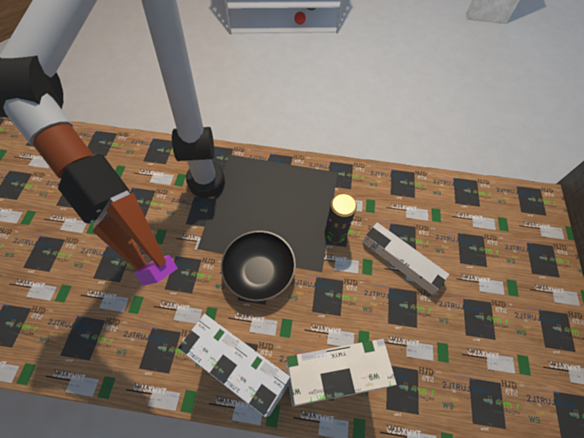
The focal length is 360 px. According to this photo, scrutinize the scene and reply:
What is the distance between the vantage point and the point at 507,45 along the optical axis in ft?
7.27

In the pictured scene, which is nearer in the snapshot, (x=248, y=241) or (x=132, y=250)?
(x=132, y=250)

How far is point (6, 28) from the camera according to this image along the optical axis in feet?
6.92

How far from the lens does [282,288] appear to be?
0.75 metres

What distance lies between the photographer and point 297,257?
2.673 ft

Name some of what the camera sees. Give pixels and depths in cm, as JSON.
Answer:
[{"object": "bowl", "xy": [258, 266], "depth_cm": 79.9}, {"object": "box", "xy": [339, 372], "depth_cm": 51.9}, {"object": "can", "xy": [340, 217], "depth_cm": 72.6}]

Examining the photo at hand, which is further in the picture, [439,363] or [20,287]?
[20,287]

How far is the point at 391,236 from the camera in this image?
802 mm

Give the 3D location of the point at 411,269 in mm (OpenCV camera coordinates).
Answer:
(254, 106, 766)

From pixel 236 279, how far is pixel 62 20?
1.730 ft

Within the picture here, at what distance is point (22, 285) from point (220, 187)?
46.9cm

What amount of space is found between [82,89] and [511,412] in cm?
228.6

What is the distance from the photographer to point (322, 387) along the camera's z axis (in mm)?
509

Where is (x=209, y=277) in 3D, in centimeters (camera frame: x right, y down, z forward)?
(-18.0, 12.7, 78.9)

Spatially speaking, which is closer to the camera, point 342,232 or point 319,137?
point 342,232

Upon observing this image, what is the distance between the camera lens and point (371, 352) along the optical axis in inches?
20.96

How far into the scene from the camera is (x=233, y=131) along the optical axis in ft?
6.06

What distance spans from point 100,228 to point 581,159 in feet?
7.19
